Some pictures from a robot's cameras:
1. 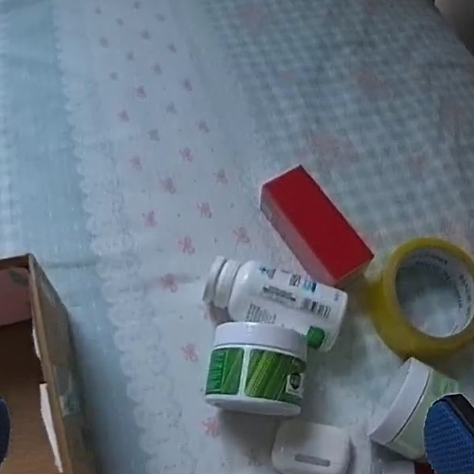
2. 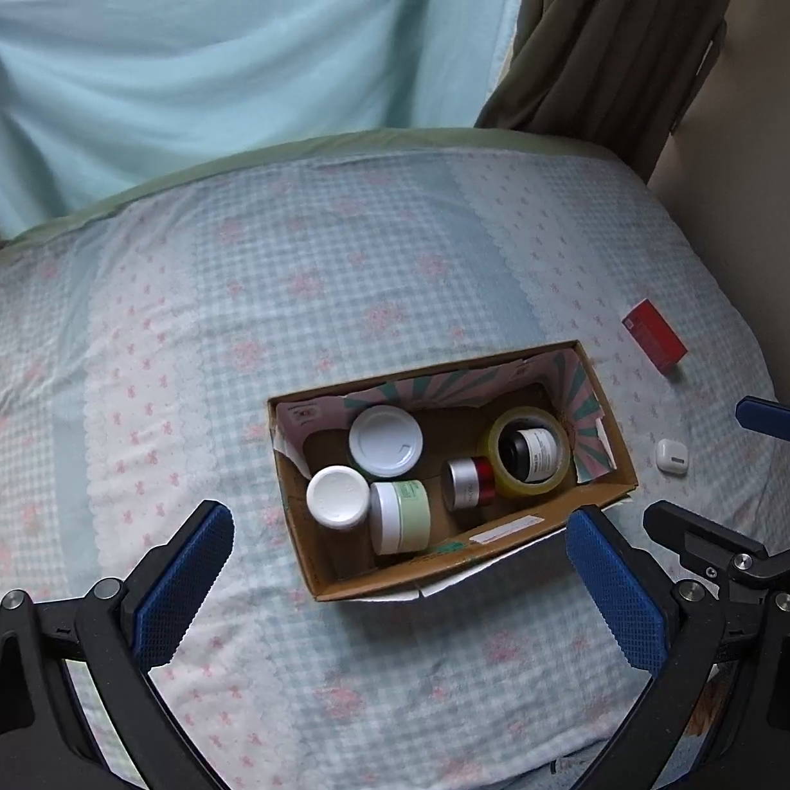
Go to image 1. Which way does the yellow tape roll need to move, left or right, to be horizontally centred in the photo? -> Left
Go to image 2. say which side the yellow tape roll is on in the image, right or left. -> Right
